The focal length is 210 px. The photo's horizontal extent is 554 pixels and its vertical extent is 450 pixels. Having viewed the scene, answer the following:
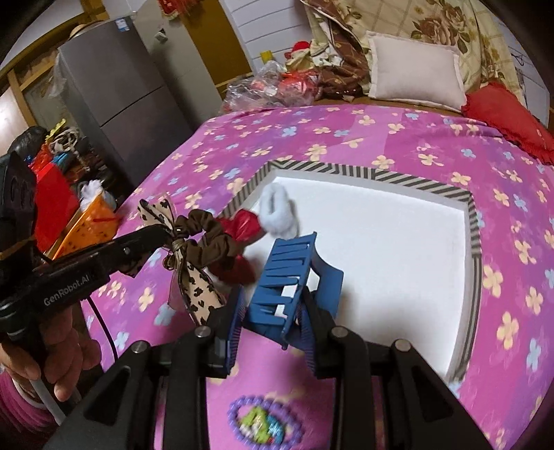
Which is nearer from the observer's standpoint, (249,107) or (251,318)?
(251,318)

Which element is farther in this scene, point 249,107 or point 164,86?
point 164,86

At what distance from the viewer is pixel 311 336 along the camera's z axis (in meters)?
0.080

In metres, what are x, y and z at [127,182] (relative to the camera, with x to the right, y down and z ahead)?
(-0.883, -0.345, 1.097)

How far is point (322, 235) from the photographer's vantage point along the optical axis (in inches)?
10.24

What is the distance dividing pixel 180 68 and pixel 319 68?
1172 millimetres

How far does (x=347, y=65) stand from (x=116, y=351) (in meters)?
1.092

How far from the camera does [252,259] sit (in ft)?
0.898

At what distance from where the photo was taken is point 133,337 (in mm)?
255

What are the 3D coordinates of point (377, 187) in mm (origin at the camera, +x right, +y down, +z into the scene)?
(158, -71, 269)

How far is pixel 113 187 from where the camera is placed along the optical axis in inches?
40.70

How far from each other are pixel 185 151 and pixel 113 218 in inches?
13.42

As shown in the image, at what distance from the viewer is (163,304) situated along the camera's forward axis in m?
0.278

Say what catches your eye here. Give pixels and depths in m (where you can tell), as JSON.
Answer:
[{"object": "white fluffy scrunchie", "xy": [279, 211], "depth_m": 0.246}, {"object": "orange basket", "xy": [87, 222], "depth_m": 0.412}, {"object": "red bow", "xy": [242, 225], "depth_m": 0.286}, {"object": "green charm", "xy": [263, 421]}, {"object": "tray", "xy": [474, 239]}, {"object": "grey fridge", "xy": [114, 87], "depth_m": 0.762}]

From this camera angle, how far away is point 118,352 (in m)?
0.243

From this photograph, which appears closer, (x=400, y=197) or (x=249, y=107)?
(x=400, y=197)

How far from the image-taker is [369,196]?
271 millimetres

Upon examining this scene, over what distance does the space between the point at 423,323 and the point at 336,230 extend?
0.155m
